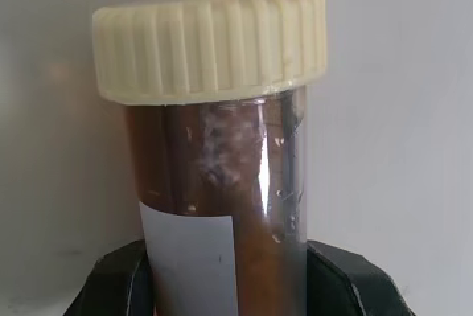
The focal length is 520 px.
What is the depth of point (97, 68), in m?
0.080
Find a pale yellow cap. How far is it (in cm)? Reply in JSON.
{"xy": [251, 42], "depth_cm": 7.1}
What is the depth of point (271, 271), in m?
0.085
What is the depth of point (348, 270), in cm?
8.4
